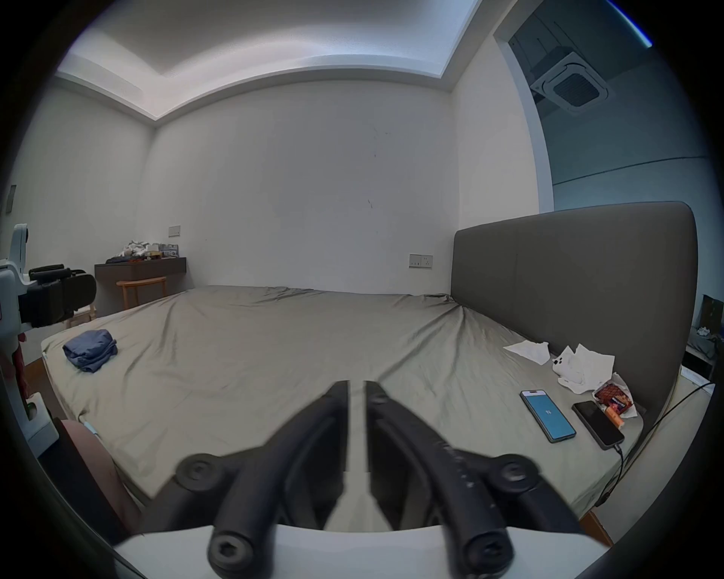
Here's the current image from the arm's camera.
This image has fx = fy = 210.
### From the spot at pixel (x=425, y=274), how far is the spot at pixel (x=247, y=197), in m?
1.497 meters

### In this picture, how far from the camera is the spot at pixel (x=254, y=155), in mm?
1352 millimeters

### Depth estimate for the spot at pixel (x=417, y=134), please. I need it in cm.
135.7 centimeters

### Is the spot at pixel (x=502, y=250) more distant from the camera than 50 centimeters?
yes

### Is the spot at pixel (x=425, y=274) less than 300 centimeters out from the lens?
yes

